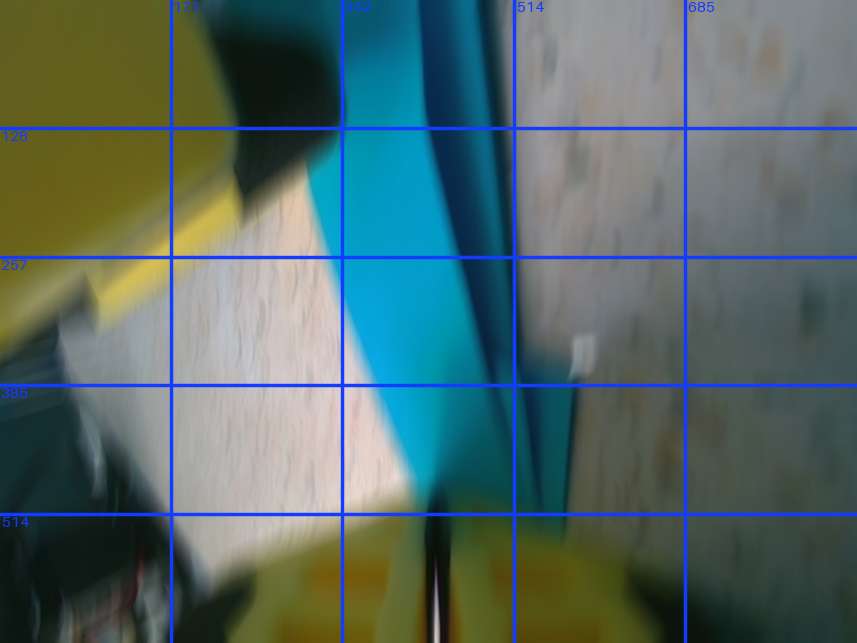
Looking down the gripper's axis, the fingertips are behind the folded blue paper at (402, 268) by 0.3 inches.
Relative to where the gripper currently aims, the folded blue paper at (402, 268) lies 0.2 inches left and 1.8 inches up.
